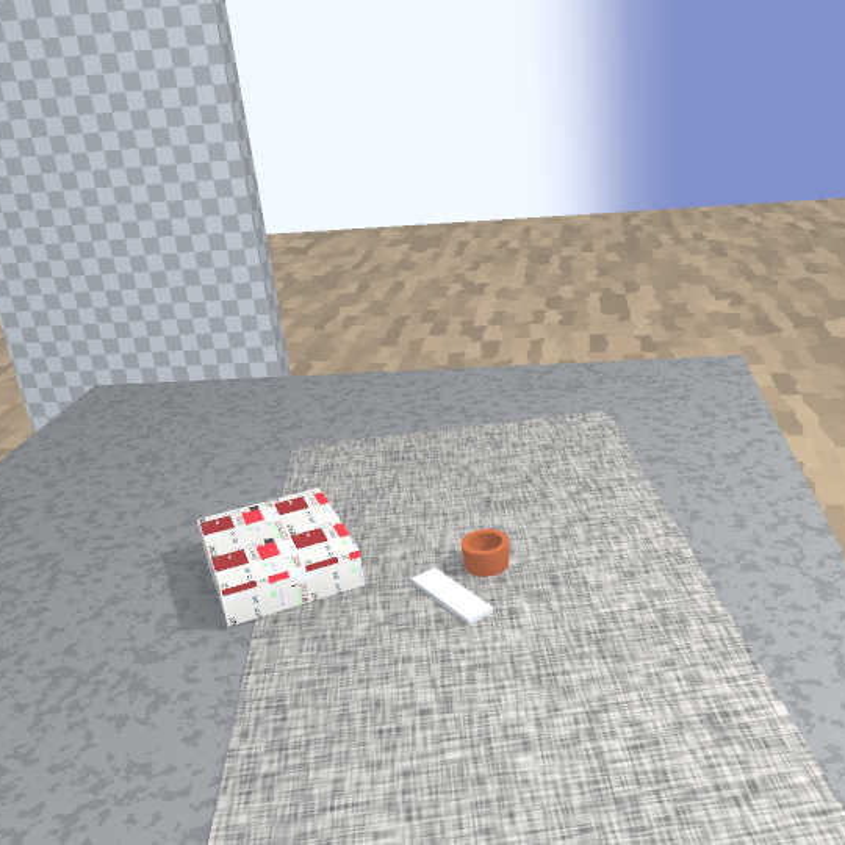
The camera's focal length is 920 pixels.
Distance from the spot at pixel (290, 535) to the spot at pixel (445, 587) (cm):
11.6
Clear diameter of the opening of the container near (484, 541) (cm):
2.4
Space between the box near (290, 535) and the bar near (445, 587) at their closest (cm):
3.2
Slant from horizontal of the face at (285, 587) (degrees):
90
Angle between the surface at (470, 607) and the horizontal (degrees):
1
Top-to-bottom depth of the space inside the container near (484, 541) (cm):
1.7
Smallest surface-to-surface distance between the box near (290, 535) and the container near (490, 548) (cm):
6.8
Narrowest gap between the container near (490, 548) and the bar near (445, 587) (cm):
1.5
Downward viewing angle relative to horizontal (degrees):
23
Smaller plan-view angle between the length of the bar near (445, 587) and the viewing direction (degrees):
32
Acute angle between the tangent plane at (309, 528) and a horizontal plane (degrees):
0
